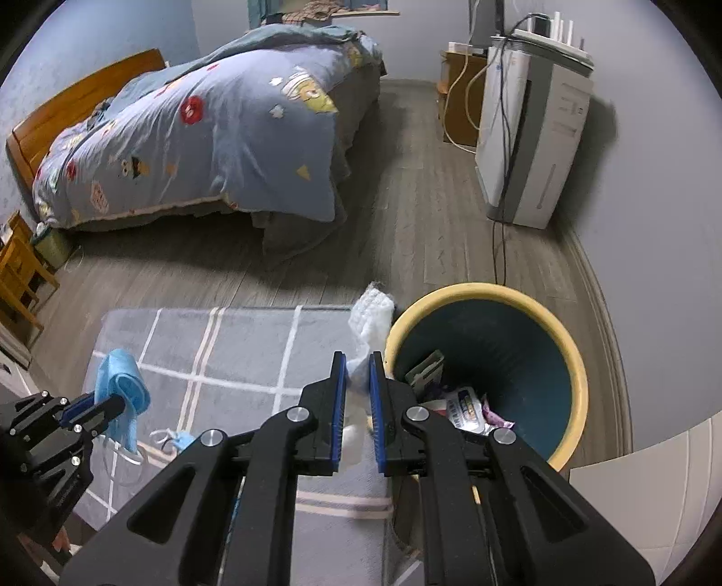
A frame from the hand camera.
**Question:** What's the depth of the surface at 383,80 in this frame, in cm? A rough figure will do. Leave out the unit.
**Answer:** 230

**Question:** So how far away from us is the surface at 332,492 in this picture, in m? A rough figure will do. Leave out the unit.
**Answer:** 0.23

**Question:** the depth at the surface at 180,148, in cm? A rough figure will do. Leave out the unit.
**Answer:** 52

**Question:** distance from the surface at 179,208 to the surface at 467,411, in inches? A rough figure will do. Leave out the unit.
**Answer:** 36

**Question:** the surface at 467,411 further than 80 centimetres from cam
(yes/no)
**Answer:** No

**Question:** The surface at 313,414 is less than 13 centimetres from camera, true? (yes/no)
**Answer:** Yes

